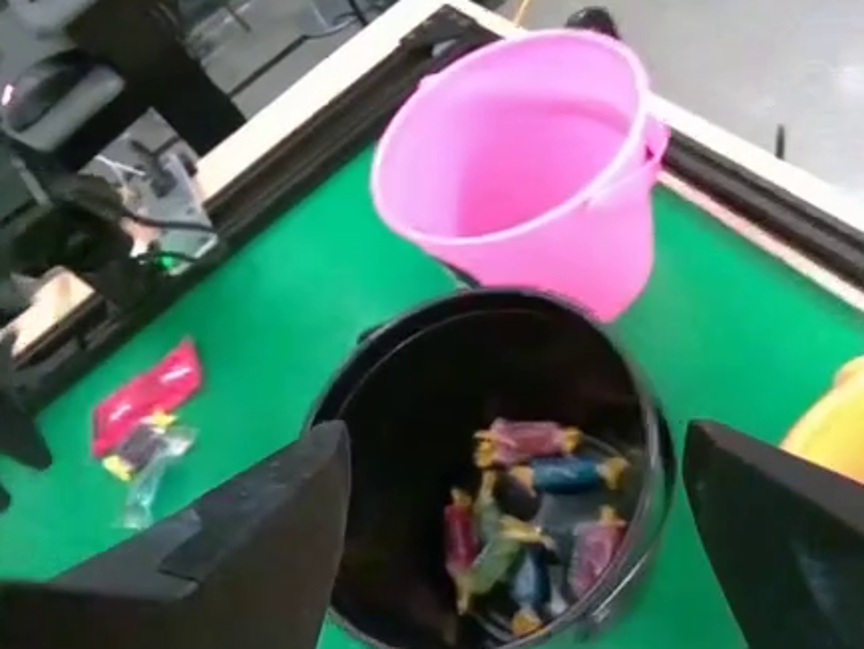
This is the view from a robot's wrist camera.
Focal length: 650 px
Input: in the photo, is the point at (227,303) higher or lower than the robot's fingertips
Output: higher
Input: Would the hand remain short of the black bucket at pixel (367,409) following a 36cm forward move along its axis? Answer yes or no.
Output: no
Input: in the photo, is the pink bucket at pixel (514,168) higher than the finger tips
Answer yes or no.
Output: yes
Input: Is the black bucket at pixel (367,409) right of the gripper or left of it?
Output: left
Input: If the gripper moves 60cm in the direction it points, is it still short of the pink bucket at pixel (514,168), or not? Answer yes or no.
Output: no
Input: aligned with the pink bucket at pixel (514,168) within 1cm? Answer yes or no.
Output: no
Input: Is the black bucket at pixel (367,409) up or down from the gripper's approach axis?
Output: down
